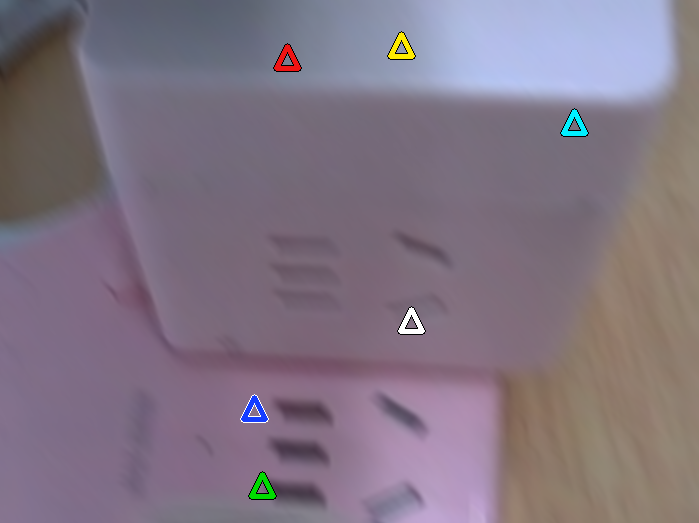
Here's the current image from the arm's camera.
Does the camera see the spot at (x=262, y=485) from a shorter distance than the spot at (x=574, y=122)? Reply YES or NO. NO.
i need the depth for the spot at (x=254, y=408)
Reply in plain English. About 0.145 metres.
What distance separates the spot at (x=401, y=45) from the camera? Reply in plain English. Depth: 0.102 metres.
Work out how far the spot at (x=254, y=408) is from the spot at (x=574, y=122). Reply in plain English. approx 0.066 metres
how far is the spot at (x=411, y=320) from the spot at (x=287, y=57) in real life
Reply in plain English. Looks like 0.045 metres.
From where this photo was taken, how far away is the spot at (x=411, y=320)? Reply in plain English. Roughly 0.133 metres from the viewpoint.
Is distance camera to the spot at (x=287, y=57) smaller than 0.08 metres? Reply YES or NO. NO.
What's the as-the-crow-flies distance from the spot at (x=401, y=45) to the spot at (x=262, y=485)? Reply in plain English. Approximately 0.067 metres.
